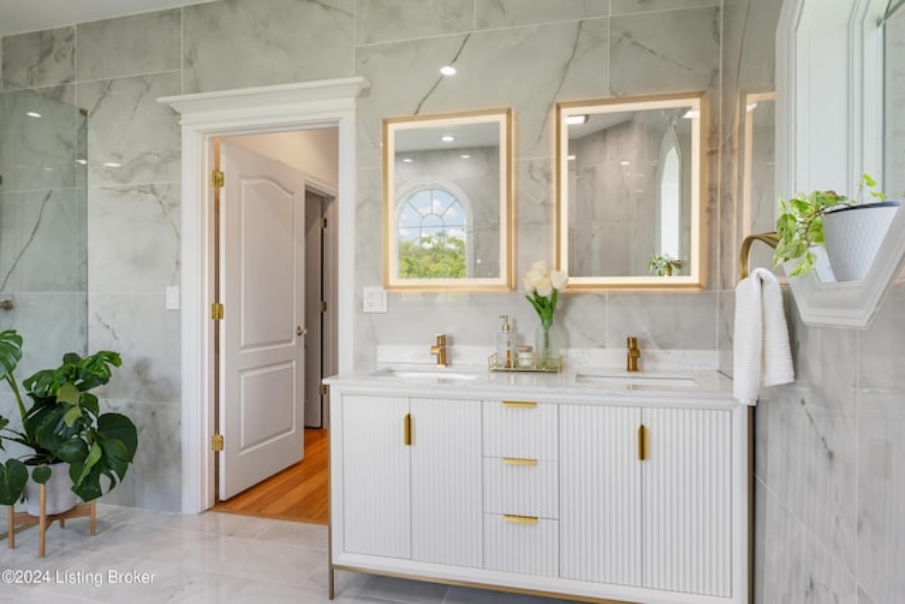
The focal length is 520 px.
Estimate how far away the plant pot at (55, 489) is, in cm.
242.0
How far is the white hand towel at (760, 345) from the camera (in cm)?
132.2
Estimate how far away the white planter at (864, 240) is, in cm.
94.5
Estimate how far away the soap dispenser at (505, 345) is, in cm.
220.5
